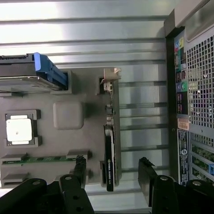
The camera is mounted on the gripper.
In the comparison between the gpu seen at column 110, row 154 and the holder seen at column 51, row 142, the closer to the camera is the gpu.
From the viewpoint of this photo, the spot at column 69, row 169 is 312 mm away.
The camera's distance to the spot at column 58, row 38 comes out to 317 mm.
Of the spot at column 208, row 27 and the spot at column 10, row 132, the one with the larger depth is the spot at column 10, row 132.
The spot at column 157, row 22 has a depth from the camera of 322 mm.
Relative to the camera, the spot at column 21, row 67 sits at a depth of 161 mm.
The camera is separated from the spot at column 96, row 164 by 318 mm.
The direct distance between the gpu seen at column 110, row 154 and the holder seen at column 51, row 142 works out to 126 mm.
